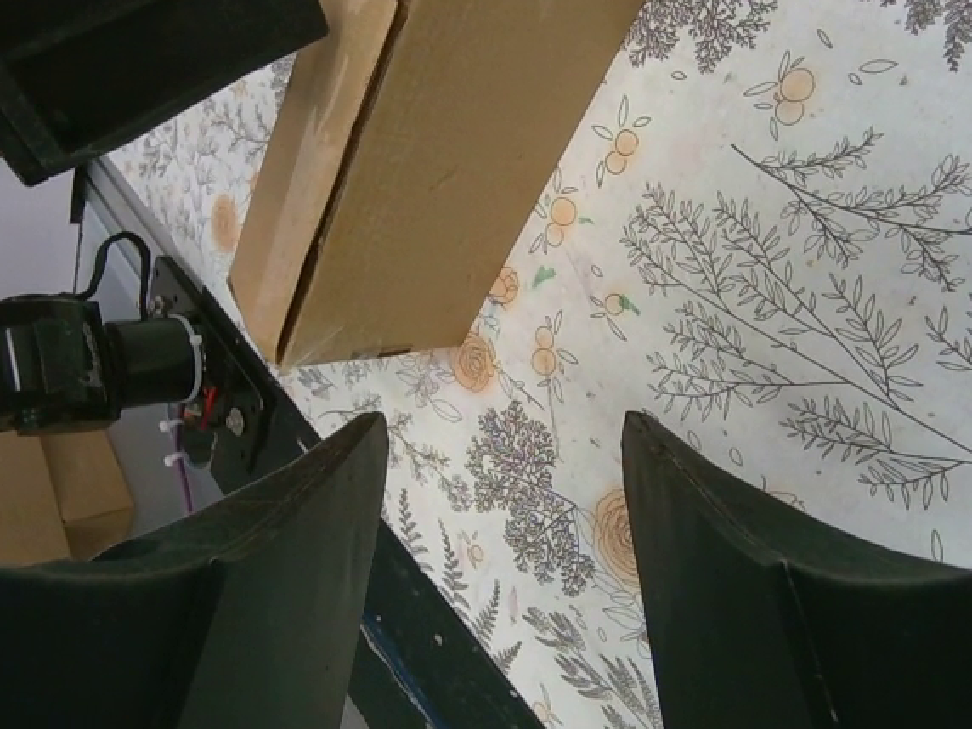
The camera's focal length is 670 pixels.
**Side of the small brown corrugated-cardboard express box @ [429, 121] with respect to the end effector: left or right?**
Going by the photo, left.

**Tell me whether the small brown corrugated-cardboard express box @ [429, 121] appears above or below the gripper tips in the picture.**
In the picture, the small brown corrugated-cardboard express box @ [429, 121] is above the gripper tips.

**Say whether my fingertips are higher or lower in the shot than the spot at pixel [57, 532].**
In the shot, the fingertips appear higher than the spot at pixel [57, 532].

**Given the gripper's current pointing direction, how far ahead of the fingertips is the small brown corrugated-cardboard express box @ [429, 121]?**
Approximately 4.1 in.

